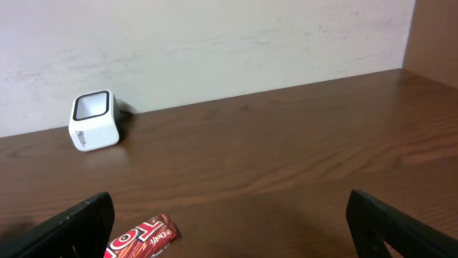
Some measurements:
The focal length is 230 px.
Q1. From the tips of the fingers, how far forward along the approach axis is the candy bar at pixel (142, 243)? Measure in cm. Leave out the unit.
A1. 10.3

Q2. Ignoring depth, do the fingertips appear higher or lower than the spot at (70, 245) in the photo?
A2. higher

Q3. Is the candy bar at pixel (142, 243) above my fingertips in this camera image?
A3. no

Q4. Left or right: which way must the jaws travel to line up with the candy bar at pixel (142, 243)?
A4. left

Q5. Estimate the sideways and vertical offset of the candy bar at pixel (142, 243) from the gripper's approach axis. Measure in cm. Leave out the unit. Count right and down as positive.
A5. -9.2, 14.6

